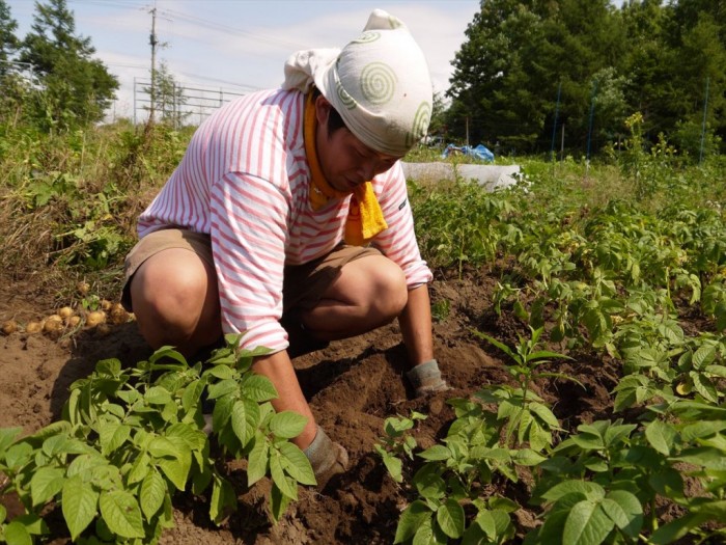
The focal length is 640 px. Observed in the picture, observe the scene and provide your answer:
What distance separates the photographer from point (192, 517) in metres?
1.69

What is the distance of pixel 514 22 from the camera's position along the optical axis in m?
37.8

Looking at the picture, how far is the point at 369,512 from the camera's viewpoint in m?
1.80

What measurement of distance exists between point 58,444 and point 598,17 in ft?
119

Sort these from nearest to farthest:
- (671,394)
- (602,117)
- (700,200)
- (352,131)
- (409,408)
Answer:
1. (671,394)
2. (352,131)
3. (409,408)
4. (700,200)
5. (602,117)

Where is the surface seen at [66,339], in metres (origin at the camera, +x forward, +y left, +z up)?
(2.89, 1.33, -0.30)

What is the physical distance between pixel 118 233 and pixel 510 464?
281cm

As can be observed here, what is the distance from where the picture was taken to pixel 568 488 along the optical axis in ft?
3.72

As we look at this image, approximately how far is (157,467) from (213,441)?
0.57 m

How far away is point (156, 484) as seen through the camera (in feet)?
4.36

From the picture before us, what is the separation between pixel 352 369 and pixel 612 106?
1006 inches

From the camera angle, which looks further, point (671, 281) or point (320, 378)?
point (671, 281)

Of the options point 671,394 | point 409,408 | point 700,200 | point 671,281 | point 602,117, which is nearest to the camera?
point 671,394

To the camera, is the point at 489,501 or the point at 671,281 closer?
the point at 489,501

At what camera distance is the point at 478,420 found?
165cm

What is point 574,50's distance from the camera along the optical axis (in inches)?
1228

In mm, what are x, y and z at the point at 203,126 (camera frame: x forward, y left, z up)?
(2203, 546, 502)

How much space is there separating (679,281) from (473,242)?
45.2 inches

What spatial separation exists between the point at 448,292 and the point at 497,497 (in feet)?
6.34

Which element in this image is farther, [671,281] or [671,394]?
[671,281]

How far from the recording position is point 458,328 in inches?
121

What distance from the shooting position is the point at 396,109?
1782 millimetres

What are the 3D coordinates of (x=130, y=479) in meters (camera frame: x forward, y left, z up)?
(1.31, 0.48, -0.42)
